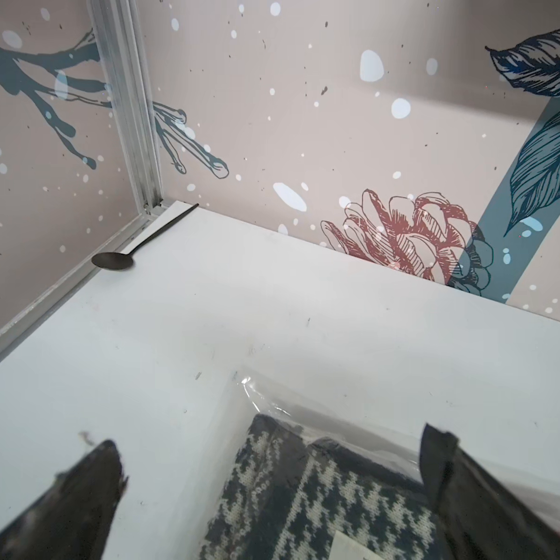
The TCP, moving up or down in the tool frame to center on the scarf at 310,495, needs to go 0.167 metres down.
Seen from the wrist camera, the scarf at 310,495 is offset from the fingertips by 0.029 metres right.
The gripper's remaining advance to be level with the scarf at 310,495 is 0.083 metres.
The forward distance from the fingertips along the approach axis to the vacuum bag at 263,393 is 0.187 metres.
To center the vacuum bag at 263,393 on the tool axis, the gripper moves 0.010 metres left and 0.174 metres down.
